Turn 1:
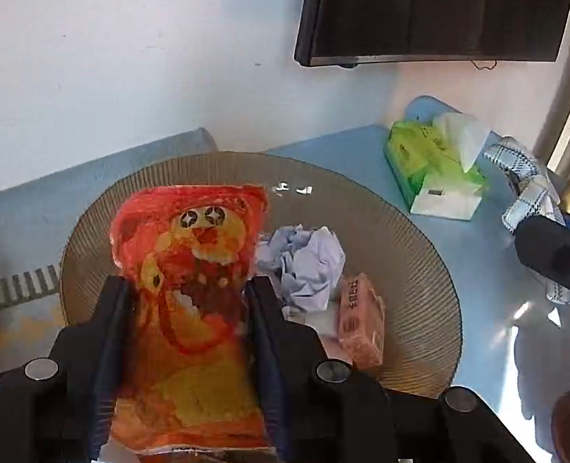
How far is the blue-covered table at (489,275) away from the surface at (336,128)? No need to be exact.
A straight line from the blue-covered table at (489,275) to the surface at (336,128) would be 30 centimeters long.
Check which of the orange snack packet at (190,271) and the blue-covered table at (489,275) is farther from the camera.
Looking at the orange snack packet at (190,271) and the blue-covered table at (489,275), the one further back is the blue-covered table.
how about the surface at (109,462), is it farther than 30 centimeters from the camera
no
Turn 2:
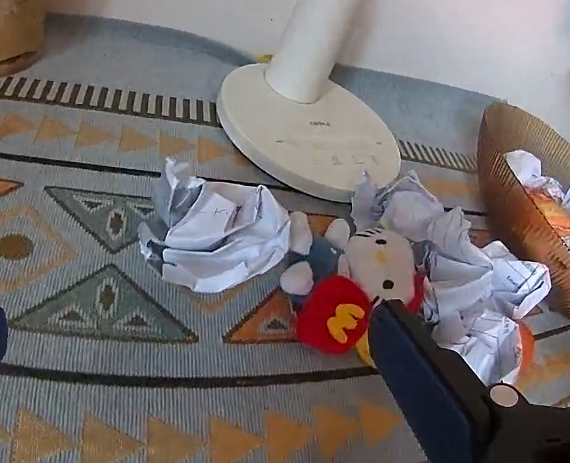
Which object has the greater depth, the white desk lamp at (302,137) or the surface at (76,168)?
Ranking the white desk lamp at (302,137) and the surface at (76,168) by depth, the farther comes out as the white desk lamp at (302,137).
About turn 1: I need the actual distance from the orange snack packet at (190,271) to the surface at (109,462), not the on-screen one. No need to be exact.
The distance of the orange snack packet at (190,271) from the surface at (109,462) is about 13 centimeters.
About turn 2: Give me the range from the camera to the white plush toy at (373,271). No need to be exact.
The distance from the camera to the white plush toy at (373,271) comes out to 22 centimeters.
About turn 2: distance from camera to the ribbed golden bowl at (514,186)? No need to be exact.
The camera is separated from the ribbed golden bowl at (514,186) by 29 centimeters.
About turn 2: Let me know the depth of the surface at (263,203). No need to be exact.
The surface at (263,203) has a depth from the camera of 20 centimeters.
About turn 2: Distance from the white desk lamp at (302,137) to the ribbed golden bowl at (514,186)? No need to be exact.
The real-world distance between the ribbed golden bowl at (514,186) and the white desk lamp at (302,137) is approximately 17 centimeters.
